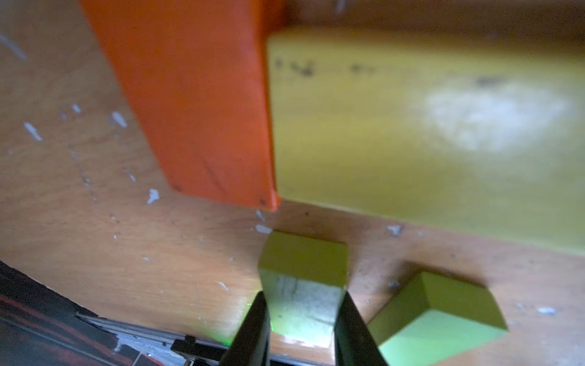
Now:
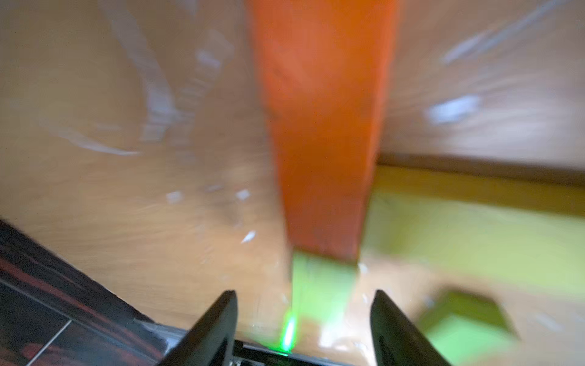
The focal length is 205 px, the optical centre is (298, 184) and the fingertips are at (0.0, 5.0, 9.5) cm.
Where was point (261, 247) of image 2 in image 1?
[173, 214]
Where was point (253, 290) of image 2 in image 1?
[187, 276]
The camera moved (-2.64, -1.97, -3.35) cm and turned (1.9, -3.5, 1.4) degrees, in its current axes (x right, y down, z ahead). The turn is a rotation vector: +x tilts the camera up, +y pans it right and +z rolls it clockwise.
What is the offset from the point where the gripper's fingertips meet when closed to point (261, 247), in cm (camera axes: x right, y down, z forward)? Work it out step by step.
Match in image 1: (173, 214)
Lens distortion: small
Without the rotation = (173, 214) rotated by (-1.9, 3.5, -1.4) degrees = (190, 223)
Parallax in x = 190 - 261 = -71 px
Pixels from centre = 190 - 298 = -108 px
Depth = (focal length · move right - pixels from centre · move ahead) / parallax = (205 · (-2.64) - (-108) · (-3.35)) / (-71) = (-541.2 - 361.8) / (-71) = -903 / (-71) = 12.7 cm
Right of the camera ≈ -2.3 cm
Down from the camera ≈ 3.6 cm
Offset = (right, down, depth) - fingertips = (-2.3, 3.6, 12.7) - (0.0, 5.0, 9.5) = (-2.3, -1.4, 3.2) cm
Between the fingers? no
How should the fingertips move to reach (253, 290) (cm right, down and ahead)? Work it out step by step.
Match in image 1: (187, 276)
Lens distortion: small
Without the rotation = (187, 276) rotated by (-1.9, 3.5, -1.4) degrees = (203, 284)
Parallax in x = 203 - 253 = -50 px
Pixels from centre = 203 - 298 = -95 px
Depth = (focal length · move right - pixels from centre · move ahead) / parallax = (205 · (-2.64) - (-95) · (-3.35)) / (-50) = (-541.2 - 318.25) / (-50) = -859.45 / (-50) = 17.2 cm
Right of the camera ≈ -3.8 cm
Down from the camera ≈ 8.3 cm
Offset = (right, down, depth) - fingertips = (-3.8, 8.3, 17.2) - (0.0, 5.0, 9.5) = (-3.8, 3.3, 7.7) cm
Between the fingers? no
